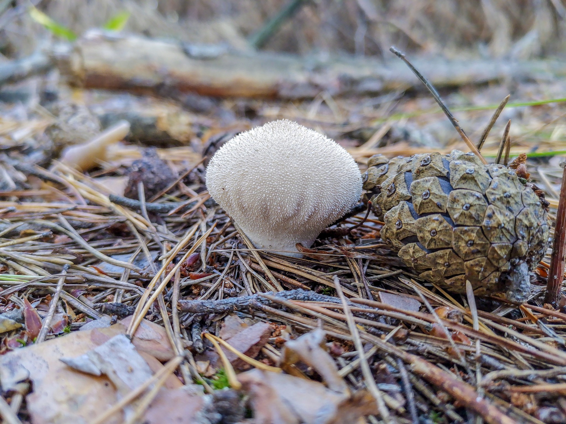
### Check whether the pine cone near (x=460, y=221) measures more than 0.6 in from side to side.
yes

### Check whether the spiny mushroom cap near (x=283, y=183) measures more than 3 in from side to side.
no

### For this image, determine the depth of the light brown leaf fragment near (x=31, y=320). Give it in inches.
3.7 in

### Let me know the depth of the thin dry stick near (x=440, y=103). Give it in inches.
4.3 in

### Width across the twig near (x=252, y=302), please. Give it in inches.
0.1 in

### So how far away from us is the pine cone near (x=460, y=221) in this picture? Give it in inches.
3.7 in

